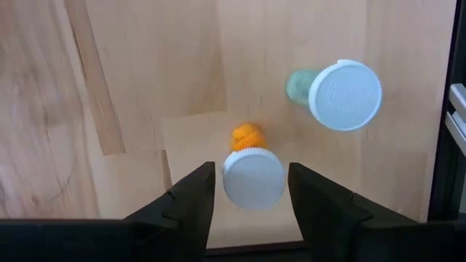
If a robot asked for the leftmost of the teal bottle at pixel <335, 94> and the orange bottle at pixel <247, 138> picked the teal bottle at pixel <335, 94>, did it make a mistake?
a) yes b) no
Answer:
a
If I'm looking into the lens and want the orange bottle at pixel <247, 138> moved next to the teal bottle at pixel <335, 94>, do I move it to my right or left?
a) right b) left
Answer:
b
Which of the orange bottle at pixel <247, 138> or the teal bottle at pixel <335, 94> sits with a smaller gap to the image's lower border?
a) the orange bottle b) the teal bottle
Answer:
a
